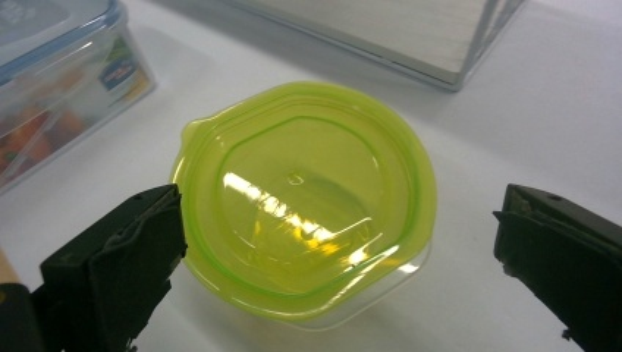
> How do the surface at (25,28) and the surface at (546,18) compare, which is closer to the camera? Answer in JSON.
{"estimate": "surface at (25,28)"}
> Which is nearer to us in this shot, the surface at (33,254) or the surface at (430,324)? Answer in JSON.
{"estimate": "surface at (430,324)"}
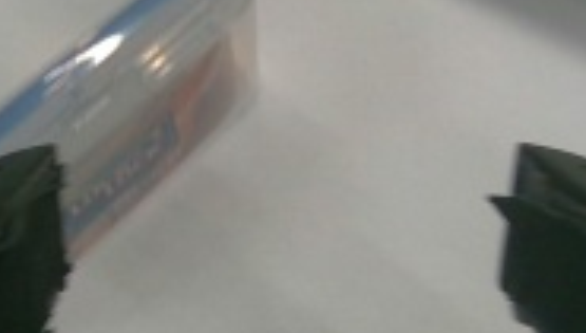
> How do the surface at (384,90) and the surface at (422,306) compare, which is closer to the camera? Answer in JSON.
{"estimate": "surface at (422,306)"}
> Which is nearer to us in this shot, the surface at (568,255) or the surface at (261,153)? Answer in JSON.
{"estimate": "surface at (568,255)"}
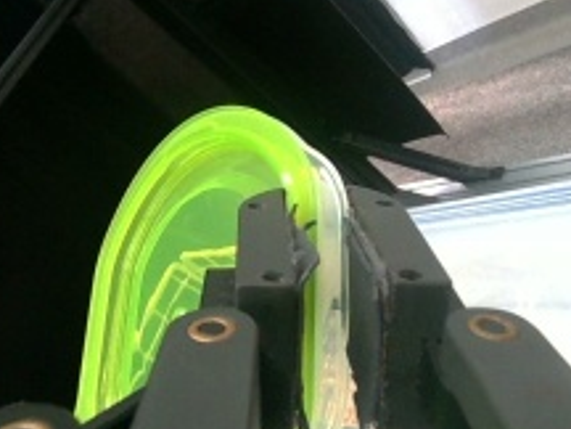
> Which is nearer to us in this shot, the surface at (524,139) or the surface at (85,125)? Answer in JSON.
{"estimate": "surface at (85,125)"}
